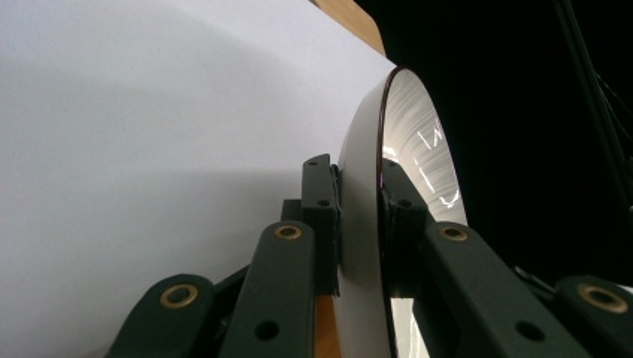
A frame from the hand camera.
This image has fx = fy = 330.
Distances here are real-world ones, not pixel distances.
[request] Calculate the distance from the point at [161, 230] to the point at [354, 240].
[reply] ~90mm.
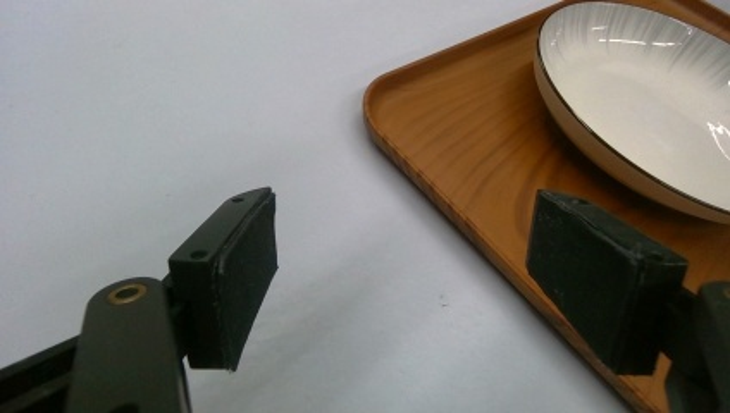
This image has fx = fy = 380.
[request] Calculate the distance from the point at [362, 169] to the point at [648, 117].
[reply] ~203mm.
